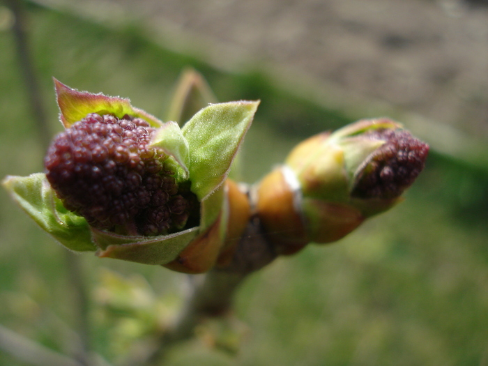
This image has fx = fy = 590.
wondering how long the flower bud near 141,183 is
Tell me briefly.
Around 0.017 m long.

